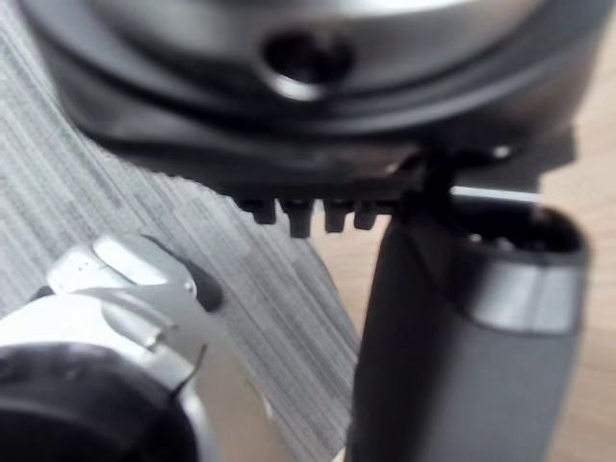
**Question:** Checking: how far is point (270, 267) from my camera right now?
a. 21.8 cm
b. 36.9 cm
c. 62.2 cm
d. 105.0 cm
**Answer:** c. 62.2 cm

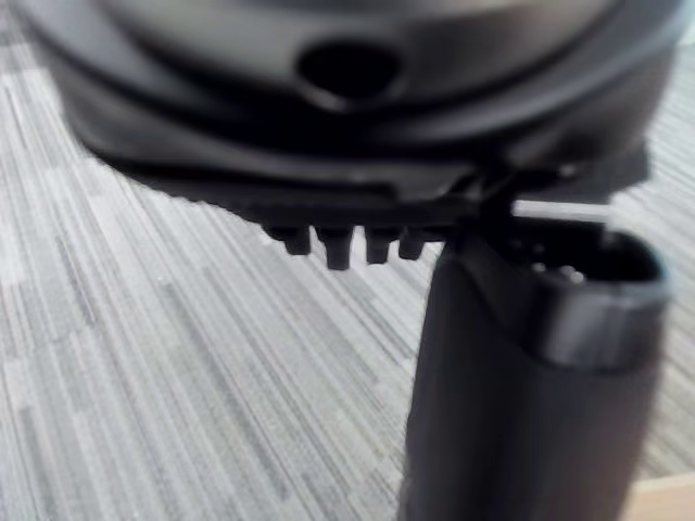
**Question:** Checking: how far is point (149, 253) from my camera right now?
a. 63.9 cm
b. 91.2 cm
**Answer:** a. 63.9 cm

